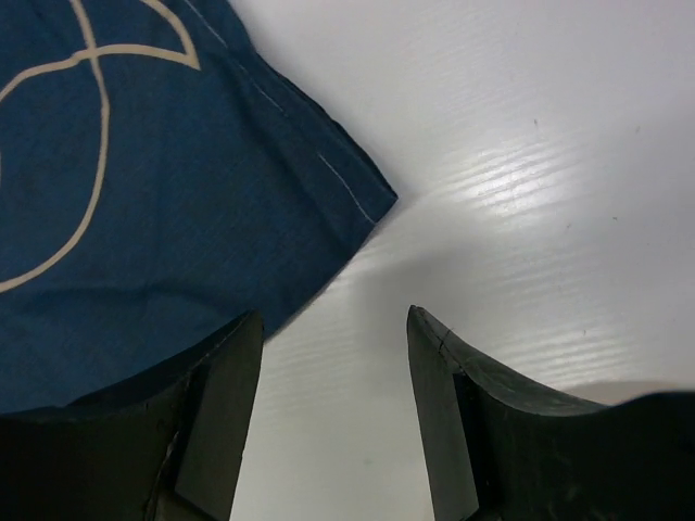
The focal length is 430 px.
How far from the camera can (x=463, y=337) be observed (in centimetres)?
20.4

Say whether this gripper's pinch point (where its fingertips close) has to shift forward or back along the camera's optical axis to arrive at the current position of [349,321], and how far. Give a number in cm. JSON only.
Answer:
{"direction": "forward", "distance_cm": 6.6}

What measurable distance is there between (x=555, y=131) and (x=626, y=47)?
43mm

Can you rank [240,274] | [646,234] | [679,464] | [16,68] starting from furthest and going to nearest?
[16,68], [240,274], [646,234], [679,464]

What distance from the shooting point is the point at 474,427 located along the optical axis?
0.073m

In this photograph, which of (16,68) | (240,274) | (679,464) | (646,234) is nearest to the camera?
(679,464)

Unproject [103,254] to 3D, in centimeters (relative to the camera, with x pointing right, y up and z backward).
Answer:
(-13.9, 0.5, -24.1)

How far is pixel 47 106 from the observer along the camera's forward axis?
0.790ft

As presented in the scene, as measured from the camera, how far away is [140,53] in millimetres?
225

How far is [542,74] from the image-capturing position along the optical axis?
0.616 feet

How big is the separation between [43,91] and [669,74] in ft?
1.029

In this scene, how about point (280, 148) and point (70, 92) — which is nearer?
point (280, 148)

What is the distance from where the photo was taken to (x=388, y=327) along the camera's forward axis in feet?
0.693

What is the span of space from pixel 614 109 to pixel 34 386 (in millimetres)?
347

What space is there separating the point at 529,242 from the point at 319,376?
0.121m

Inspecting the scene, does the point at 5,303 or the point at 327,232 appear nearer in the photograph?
the point at 327,232

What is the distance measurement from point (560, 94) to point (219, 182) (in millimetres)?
166

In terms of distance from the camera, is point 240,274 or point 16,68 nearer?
point 240,274

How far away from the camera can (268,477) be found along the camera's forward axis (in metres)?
0.231

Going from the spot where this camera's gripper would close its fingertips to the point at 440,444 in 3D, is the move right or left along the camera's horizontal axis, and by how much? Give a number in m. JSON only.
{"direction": "right", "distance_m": 0.026}

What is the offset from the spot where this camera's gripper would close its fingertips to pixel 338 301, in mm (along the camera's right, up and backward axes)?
(-1, 0, -66)

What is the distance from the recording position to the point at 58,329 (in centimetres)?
25.2

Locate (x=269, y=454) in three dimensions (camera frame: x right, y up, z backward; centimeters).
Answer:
(-4.3, -10.3, -23.0)

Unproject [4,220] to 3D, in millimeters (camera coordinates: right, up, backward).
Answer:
(-207, 26, -255)

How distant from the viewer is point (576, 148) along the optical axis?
0.187m

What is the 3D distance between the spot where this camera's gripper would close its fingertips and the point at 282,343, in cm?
8.3

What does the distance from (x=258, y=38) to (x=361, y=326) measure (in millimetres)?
153
